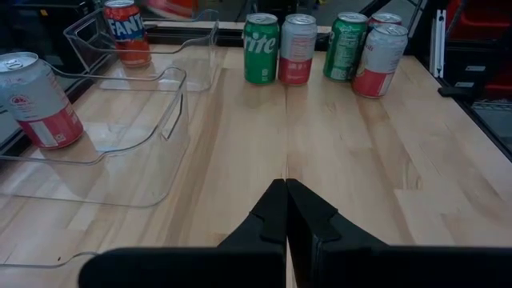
- If you number the objects in this photo along a horizontal line so that the red soda can at 386,40 gets a larger number than the green can at 262,27, do you start counting from the left or right?
A. left B. right
- A
- If you cut the photo vertically between the red soda can at 386,40 and the green can at 262,27, would the green can at 262,27 be on the left-hand piece?
A. yes B. no
- A
